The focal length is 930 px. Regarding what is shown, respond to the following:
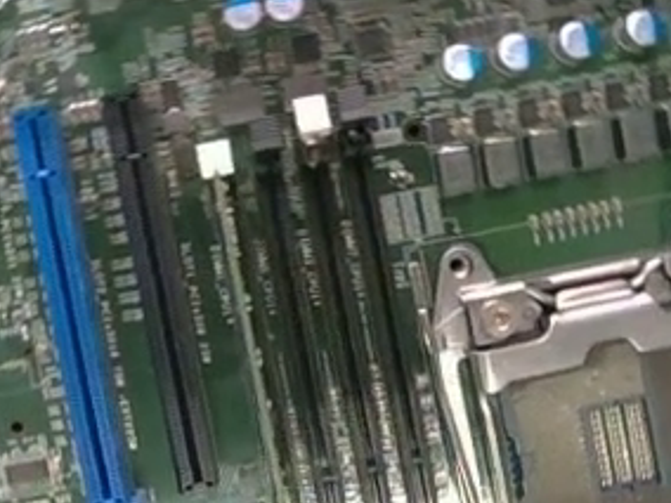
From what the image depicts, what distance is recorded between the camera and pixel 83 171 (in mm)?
212

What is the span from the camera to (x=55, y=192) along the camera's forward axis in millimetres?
201

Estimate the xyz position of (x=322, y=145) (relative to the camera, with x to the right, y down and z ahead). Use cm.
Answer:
(-0.3, -2.3, 20.3)

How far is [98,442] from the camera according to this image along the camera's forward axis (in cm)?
20.7

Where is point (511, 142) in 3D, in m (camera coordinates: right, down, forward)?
(0.039, -0.024, 0.212)

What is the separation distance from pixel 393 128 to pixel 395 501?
0.282 ft

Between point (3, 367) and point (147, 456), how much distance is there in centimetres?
4.0

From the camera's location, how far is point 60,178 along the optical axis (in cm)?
20.1

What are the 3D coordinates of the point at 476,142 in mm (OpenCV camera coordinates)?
(32, -25, 217)

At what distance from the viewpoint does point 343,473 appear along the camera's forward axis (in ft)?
0.712

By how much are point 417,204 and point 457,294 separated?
0.074ft

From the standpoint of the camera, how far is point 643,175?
0.221m

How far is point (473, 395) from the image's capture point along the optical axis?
0.714ft

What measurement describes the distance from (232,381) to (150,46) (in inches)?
3.15

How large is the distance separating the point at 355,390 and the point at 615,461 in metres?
0.062

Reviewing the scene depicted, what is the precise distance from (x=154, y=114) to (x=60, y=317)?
0.051 metres

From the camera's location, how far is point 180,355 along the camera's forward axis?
205mm

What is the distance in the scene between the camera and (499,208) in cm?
21.9
